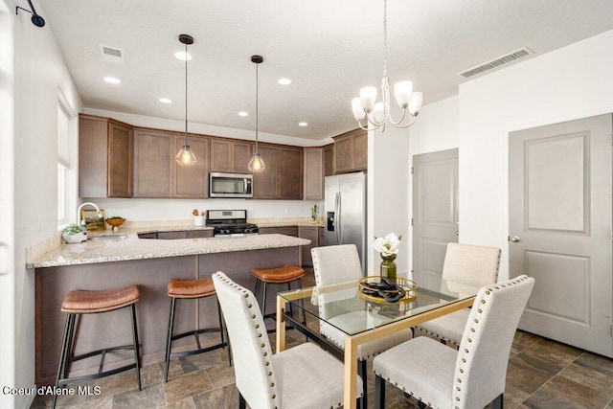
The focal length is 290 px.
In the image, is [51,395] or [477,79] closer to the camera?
[51,395]

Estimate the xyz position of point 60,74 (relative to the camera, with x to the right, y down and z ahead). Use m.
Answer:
(-2.30, -1.22, 2.74)

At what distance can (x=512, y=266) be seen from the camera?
9.77ft

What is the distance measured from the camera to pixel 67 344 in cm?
188

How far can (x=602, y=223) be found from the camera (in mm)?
2424

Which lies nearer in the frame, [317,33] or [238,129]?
[317,33]

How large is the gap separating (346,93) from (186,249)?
2.66m

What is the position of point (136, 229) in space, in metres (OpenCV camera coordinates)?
(-2.60, 0.38, 4.48)

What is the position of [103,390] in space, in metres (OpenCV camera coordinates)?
(-1.39, 1.27, 2.01)

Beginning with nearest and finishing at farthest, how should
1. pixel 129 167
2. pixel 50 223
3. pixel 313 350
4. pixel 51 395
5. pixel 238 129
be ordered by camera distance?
pixel 313 350, pixel 51 395, pixel 50 223, pixel 129 167, pixel 238 129

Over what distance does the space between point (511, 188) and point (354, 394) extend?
274 cm

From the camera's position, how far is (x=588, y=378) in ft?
7.04

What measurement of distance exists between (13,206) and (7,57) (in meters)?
0.82

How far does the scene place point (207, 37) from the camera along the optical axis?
8.10ft

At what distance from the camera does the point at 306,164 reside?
5805 millimetres

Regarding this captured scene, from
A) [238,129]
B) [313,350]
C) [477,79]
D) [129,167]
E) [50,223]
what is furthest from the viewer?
[238,129]

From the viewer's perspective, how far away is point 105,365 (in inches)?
86.5

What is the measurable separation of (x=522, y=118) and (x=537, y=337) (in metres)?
2.15

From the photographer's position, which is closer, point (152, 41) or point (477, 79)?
point (152, 41)

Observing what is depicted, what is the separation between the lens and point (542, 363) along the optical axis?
236 centimetres

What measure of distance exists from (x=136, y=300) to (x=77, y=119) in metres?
2.89

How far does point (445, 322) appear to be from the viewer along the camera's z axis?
6.60 ft

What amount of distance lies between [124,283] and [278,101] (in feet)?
9.27
